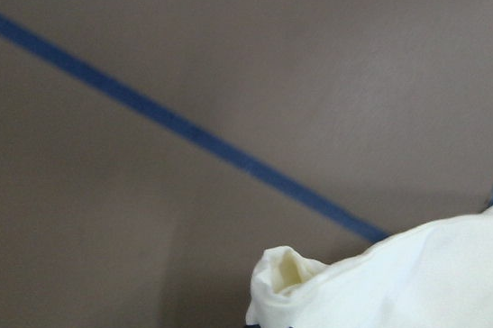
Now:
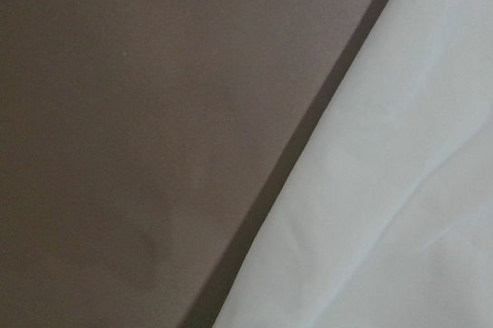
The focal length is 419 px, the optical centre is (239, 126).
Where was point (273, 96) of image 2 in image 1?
out of view
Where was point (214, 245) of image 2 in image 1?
out of view
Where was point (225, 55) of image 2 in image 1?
out of view
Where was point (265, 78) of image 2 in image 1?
out of view
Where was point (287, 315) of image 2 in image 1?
out of view
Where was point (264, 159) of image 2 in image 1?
out of view
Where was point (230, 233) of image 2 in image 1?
out of view
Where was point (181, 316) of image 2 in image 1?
out of view
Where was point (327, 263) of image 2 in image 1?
out of view
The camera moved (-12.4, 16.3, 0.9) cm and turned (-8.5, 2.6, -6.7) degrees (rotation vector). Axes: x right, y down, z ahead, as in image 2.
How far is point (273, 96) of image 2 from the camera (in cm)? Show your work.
Match in image 1: out of view, so can't triangulate
Depth by eye: about 20.4 cm
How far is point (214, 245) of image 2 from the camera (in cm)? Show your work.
Match in image 1: out of view, so can't triangulate
Depth by eye: about 19.5 cm
